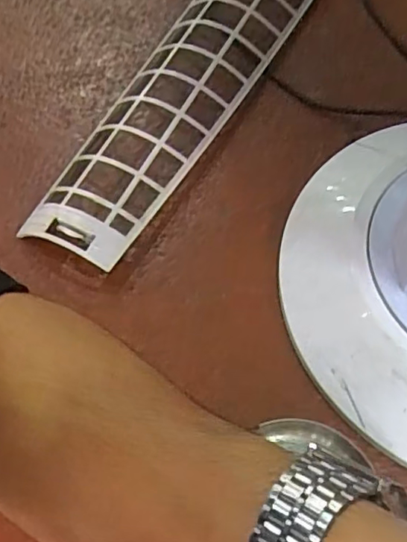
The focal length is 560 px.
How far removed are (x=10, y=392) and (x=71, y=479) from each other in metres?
0.037

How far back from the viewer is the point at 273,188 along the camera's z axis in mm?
526

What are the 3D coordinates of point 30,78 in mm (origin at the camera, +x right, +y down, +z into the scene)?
(-196, -218, 632)

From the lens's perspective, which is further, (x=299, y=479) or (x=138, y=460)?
(x=138, y=460)

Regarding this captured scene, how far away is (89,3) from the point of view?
2.316 ft

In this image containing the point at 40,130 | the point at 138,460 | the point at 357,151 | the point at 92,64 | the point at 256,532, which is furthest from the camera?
the point at 92,64

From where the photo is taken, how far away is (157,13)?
677 mm

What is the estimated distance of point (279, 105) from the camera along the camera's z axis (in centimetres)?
58.8

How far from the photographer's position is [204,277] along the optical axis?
1.645ft

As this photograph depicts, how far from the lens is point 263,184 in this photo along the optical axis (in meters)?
0.532

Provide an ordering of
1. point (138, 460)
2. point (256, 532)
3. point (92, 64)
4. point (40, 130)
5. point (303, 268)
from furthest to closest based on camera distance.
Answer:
point (92, 64), point (40, 130), point (303, 268), point (138, 460), point (256, 532)

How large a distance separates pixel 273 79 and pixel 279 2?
0.138 meters

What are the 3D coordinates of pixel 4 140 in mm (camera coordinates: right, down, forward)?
(-212, -139, 596)

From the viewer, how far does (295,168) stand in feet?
1.748

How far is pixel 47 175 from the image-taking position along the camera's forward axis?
21.56 inches

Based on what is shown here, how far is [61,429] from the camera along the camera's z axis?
0.567 feet

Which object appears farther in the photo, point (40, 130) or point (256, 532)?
point (40, 130)

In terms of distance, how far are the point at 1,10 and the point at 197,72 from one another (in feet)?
1.010

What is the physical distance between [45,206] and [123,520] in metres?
0.400

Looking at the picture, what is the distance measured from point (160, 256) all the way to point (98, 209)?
0.070 m

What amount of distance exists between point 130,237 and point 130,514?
359mm

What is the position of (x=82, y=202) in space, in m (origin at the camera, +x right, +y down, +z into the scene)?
(-0.109, -0.062, 0.507)
